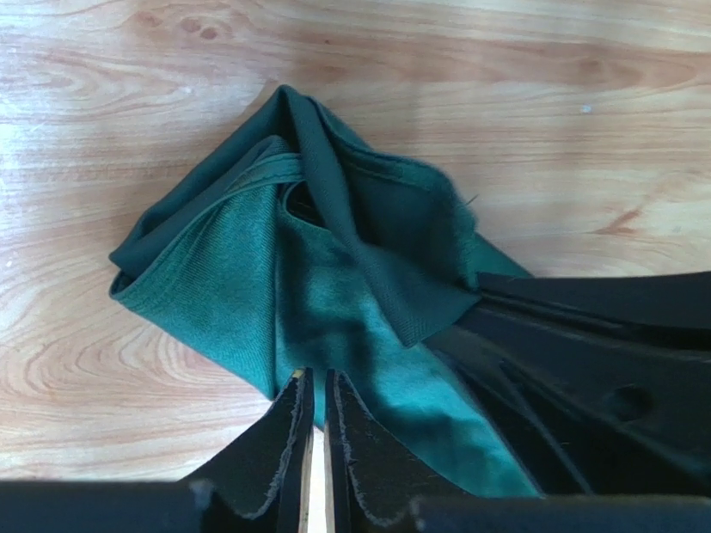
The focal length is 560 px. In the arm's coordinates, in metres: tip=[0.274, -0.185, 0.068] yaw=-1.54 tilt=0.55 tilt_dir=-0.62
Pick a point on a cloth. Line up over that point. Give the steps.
Cloth: pixel (304, 256)
Spot straight below the gripper: (281, 328)
Error right in the picture: about 0.010 m
Error up in the picture: about 0.022 m
Picture right, in the arm's axes = (cos(yaw), sin(yaw)) = (cos(-1.54), sin(-1.54)) = (0.031, -1.000)
Picture up, in the arm's axes = (-sin(yaw), cos(yaw)) = (1.000, 0.031)
Move = error right * picture right + error up * picture up = 0.010 * (0.031, -1.000) + 0.022 * (1.000, 0.031) = (0.022, -0.009) m
Target = tip + move = (0.274, -0.185) + (0.022, -0.009) = (0.296, -0.194) m
Length of the move = sqrt(0.022^2 + (-0.009)^2) = 0.024 m
Lined up before moving (within 0.02 m)? 0.024 >= 0.02, so no
